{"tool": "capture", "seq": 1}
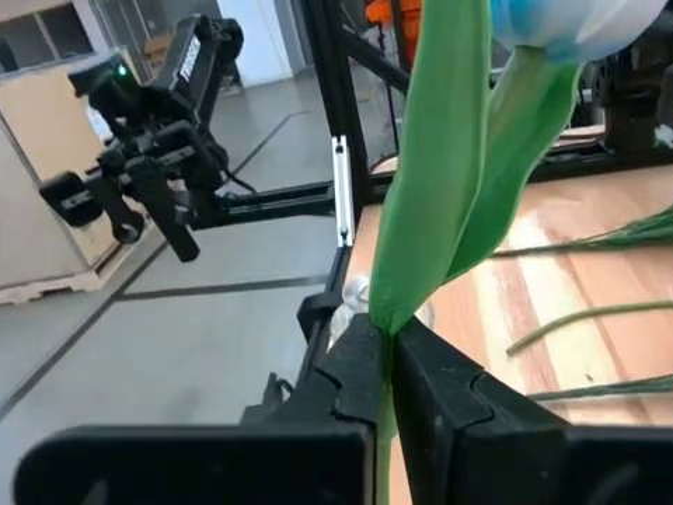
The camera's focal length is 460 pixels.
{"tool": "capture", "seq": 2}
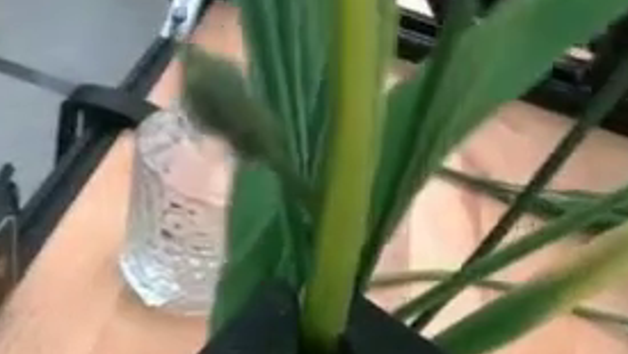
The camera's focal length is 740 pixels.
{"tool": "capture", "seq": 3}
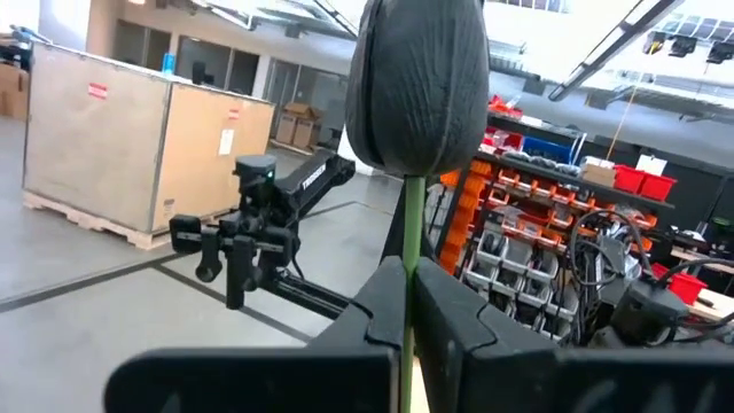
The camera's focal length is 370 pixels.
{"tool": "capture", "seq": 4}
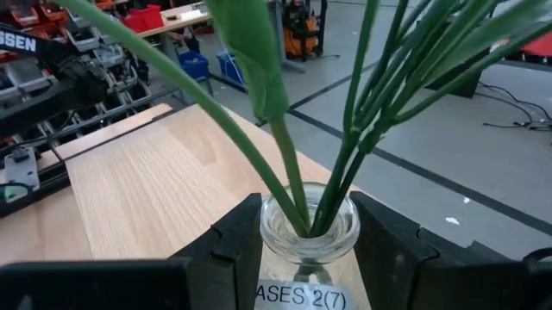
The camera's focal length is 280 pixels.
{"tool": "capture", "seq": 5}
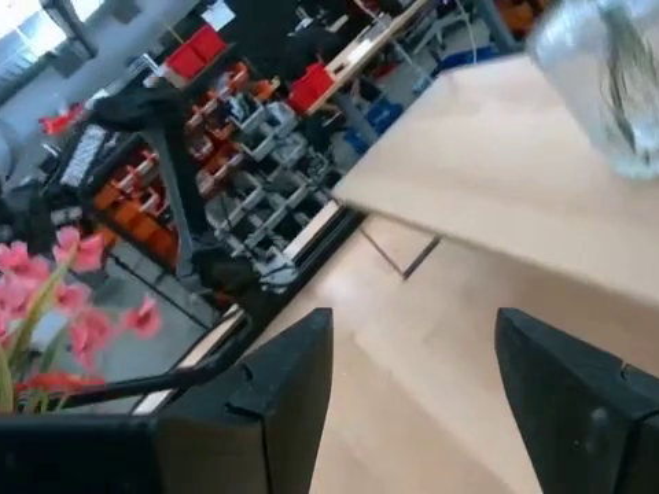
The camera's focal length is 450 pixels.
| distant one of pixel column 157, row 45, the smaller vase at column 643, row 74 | pixel column 157, row 45 |
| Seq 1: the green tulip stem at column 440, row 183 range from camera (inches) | 3.8 |
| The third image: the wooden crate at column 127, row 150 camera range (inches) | 91.9 |
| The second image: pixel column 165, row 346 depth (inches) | 12.8 |
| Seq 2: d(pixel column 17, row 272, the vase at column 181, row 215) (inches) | 3.3 |
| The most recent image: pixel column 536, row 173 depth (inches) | 10.3 |
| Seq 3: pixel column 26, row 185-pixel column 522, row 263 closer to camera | pixel column 522, row 263 |
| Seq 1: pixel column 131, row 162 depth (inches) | 19.3 |
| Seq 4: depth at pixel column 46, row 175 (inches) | 13.6 |
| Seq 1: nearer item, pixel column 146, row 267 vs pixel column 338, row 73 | pixel column 338, row 73 |
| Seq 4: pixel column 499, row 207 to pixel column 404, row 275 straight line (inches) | 58.3 |
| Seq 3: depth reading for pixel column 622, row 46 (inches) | 109.8 |
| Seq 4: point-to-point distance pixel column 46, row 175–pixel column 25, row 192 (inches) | 1.1 |
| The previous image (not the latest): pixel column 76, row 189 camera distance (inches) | 12.8 |
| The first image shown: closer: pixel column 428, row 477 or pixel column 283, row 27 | pixel column 428, row 477 |
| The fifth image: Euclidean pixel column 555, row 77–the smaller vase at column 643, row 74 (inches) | 1.4 |
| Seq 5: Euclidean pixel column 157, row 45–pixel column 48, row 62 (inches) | 28.3 |
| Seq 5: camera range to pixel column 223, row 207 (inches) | 87.4 |
